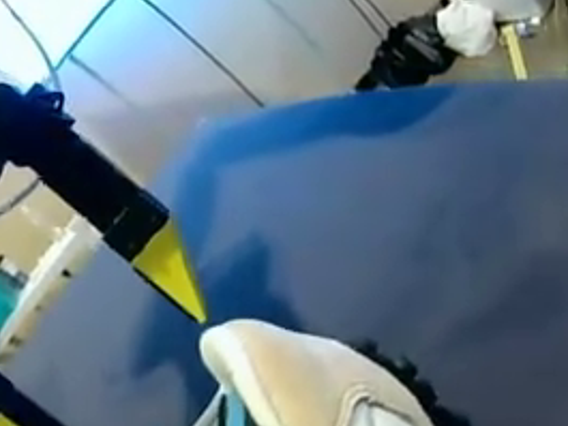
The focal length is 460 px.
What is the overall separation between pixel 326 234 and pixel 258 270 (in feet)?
0.234

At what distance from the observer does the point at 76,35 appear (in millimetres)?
1421

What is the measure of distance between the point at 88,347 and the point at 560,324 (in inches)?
21.47

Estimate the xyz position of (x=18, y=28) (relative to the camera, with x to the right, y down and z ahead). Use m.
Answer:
(-0.907, -0.723, 1.357)

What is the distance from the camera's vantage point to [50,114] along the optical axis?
13.7 cm

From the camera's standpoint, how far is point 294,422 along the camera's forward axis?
0.094m

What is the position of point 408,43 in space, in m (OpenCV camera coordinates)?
(0.648, -0.849, 2.107)

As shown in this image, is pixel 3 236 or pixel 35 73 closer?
pixel 35 73

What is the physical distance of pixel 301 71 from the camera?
7.419 feet

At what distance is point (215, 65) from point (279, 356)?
2.143 meters

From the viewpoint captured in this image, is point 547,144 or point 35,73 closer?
point 547,144

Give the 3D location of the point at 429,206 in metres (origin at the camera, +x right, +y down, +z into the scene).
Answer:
(0.097, -0.007, 0.292)

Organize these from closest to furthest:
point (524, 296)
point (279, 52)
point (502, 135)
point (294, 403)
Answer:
1. point (294, 403)
2. point (524, 296)
3. point (502, 135)
4. point (279, 52)

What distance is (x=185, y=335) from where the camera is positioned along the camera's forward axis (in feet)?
1.283

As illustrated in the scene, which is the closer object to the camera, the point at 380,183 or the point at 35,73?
the point at 380,183

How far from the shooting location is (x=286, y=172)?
0.483m

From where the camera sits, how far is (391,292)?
263 millimetres

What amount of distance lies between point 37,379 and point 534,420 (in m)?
0.683

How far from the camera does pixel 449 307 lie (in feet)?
0.741

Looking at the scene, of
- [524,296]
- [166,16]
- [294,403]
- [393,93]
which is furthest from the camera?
[166,16]

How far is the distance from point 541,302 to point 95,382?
0.450 m

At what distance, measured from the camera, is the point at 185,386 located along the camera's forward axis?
13.06 inches

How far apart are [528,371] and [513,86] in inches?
8.89
